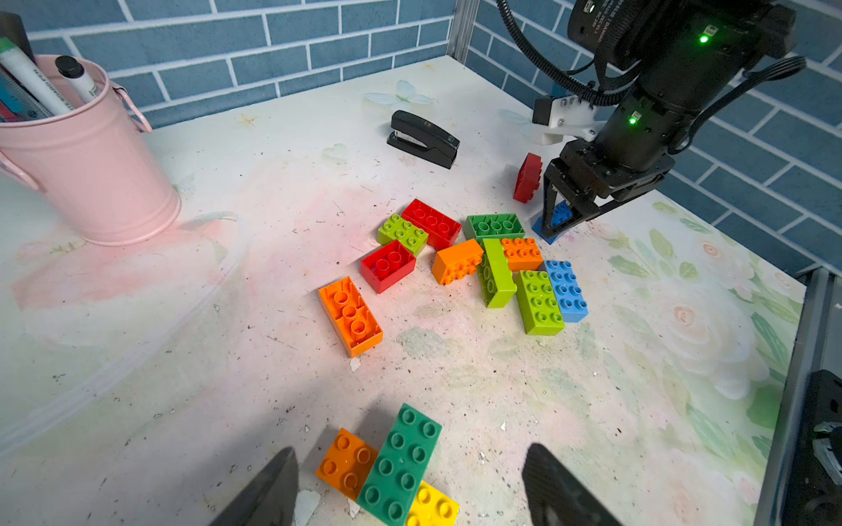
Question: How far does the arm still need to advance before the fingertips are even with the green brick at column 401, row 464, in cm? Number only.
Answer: 6.0

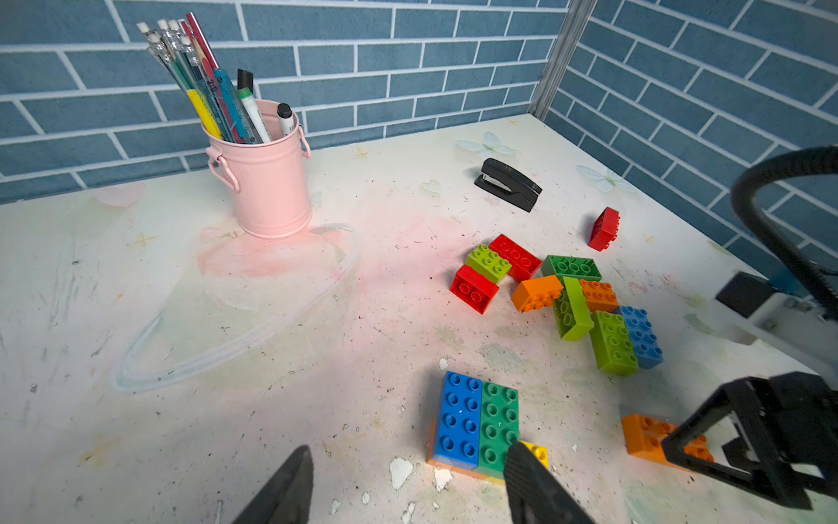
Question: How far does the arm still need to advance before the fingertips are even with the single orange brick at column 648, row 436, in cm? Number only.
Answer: 11.4

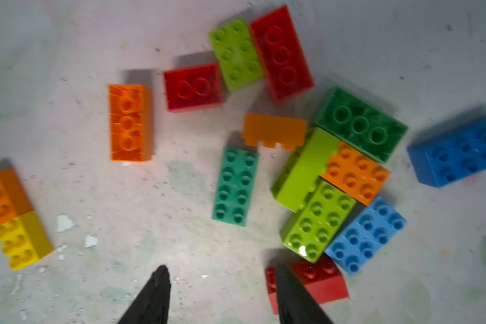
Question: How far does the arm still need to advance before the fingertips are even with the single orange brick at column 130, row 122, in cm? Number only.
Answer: 12.8

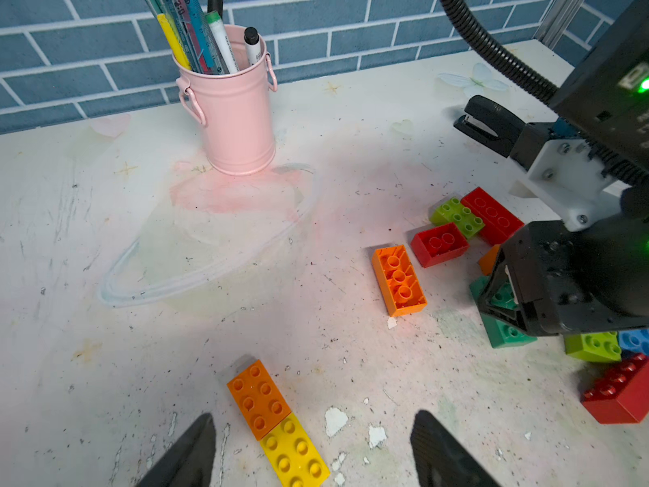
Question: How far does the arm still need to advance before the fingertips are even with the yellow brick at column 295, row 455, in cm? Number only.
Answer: 5.7

